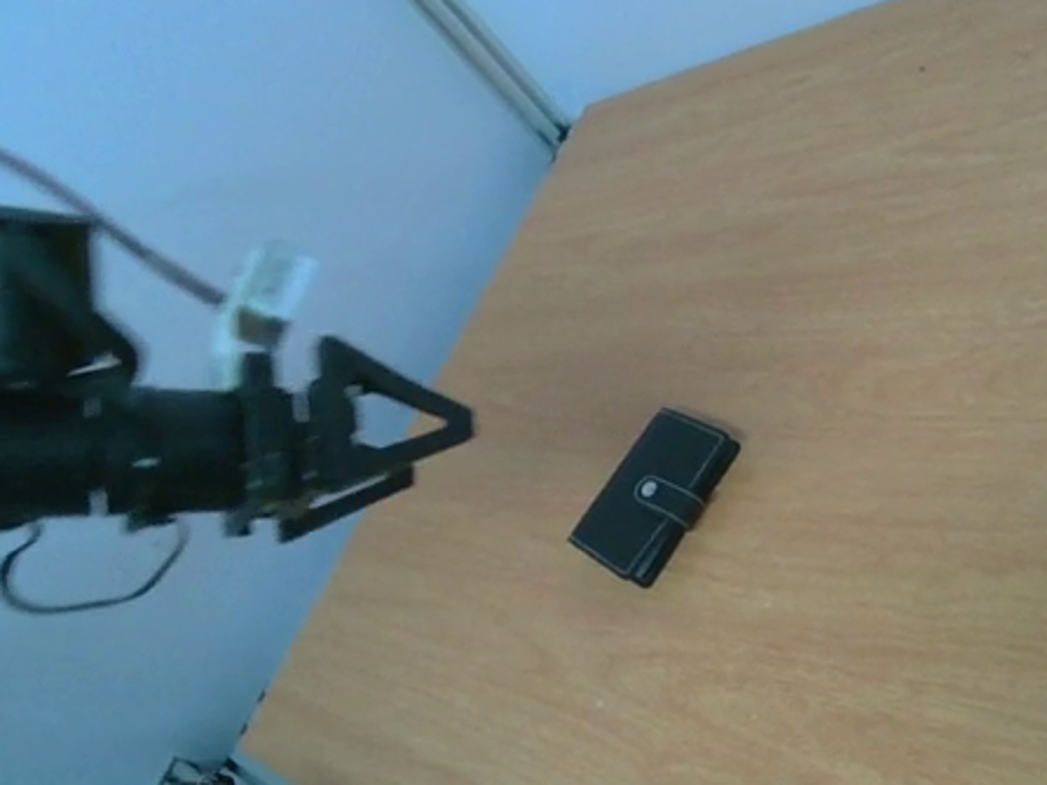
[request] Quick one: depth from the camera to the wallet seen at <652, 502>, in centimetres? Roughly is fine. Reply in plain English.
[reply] From where the picture was taken, the wallet seen at <652, 502> is about 55 cm away.
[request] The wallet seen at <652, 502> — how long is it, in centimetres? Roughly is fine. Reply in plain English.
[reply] Measured along its longest side, the wallet seen at <652, 502> is about 10 cm.
